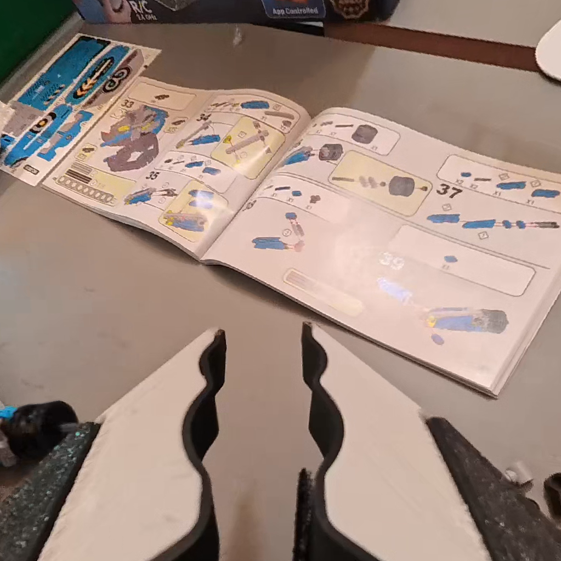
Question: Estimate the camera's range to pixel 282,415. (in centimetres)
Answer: 21.1 centimetres.

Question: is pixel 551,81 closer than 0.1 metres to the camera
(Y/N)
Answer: N.

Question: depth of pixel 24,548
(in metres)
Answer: 0.059 metres.

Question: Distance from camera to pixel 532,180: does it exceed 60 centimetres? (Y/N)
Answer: N.

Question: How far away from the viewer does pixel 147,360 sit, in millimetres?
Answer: 253 millimetres.

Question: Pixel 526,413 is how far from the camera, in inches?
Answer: 7.3 inches.

